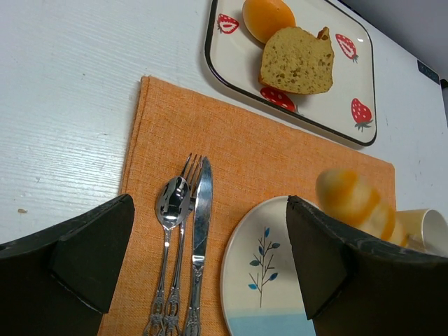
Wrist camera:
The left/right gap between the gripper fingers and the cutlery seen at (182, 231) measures 3.4 centimetres left.
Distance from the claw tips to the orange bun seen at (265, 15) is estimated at 33.1 centimetres.
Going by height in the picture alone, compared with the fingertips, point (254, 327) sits lower.
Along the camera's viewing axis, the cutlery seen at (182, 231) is 29.2 centimetres out.
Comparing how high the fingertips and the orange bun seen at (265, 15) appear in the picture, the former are lower.
